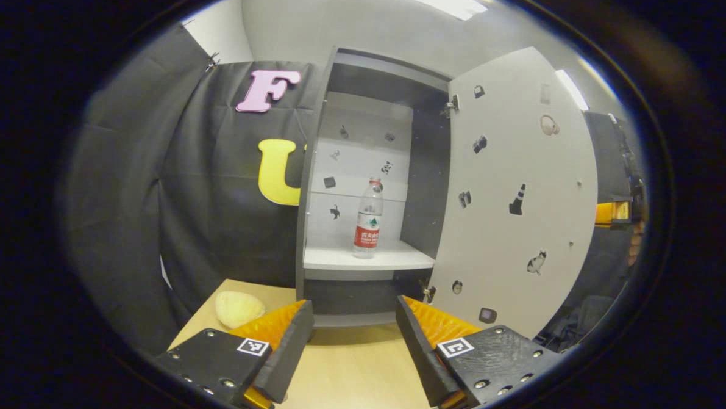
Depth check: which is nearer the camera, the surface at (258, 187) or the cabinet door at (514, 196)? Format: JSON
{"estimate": "cabinet door at (514, 196)"}
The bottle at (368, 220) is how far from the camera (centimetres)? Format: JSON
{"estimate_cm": 49.9}
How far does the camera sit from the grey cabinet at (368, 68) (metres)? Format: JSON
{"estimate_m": 0.432}
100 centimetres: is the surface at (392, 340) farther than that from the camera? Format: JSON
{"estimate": false}
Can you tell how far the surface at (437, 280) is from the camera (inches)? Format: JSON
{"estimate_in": 18.6}
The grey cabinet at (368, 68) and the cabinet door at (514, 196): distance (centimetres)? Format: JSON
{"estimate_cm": 52.1}
